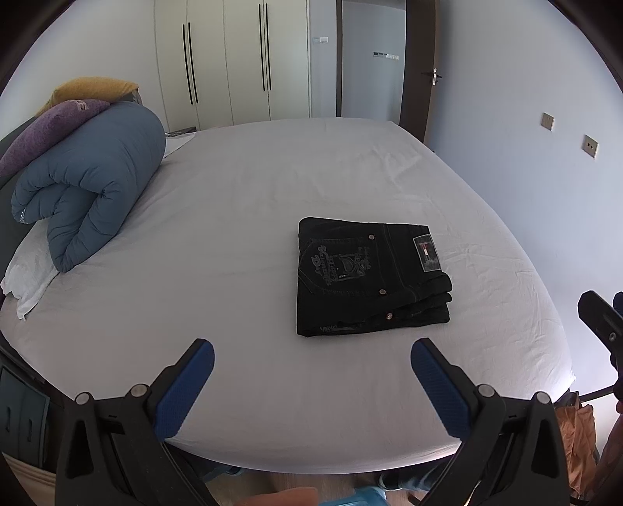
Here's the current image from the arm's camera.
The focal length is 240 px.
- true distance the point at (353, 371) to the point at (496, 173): 178cm
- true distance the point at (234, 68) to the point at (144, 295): 241cm
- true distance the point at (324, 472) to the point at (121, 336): 43cm
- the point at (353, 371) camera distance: 33cm
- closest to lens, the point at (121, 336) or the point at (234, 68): the point at (121, 336)
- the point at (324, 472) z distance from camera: 24cm
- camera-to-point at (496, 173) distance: 124cm
